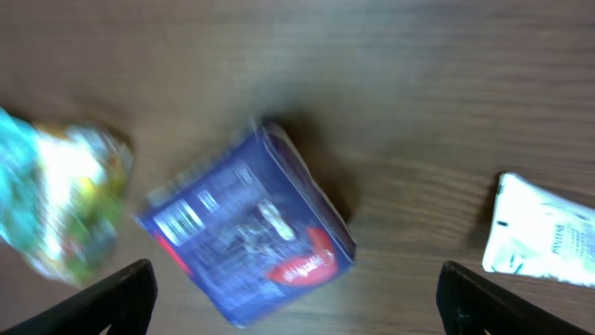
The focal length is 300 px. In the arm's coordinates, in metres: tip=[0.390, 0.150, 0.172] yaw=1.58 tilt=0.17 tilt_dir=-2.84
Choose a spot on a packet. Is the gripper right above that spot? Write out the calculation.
Packet: pixel (540, 247)
Where the gripper would land: (305, 164)
Gap right in the picture ≈ 0.190 m
Gap up in the picture ≈ -0.067 m
Picture right, in the arm's axes = (cos(yaw), sin(yaw)) = (cos(1.58), sin(1.58)) = (-0.009, 1.000)
Picture up, in the arm's axes = (-sin(yaw), cos(yaw)) = (-1.000, -0.009)
Move = gap right * picture right + gap up * picture up = 0.190 * (-0.009, 1.000) + (-0.067) * (-1.000, -0.009) = (0.065, 0.191) m
New position = tip + move = (0.390, 0.150) + (0.065, 0.191) = (0.455, 0.341) m
Length of the move = sqrt(0.065^2 + 0.191^2) = 0.202 m
Lined up (within 0.02 m)? 0.202 >= 0.02, so no
